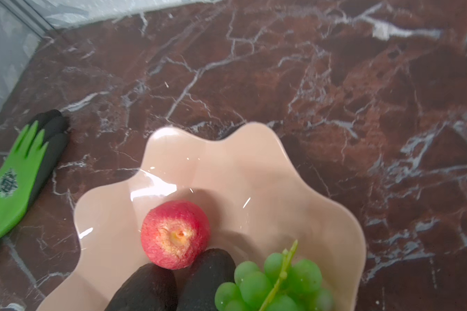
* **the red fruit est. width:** 57 mm
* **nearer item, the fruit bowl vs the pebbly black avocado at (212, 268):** the pebbly black avocado
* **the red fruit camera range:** 191 mm
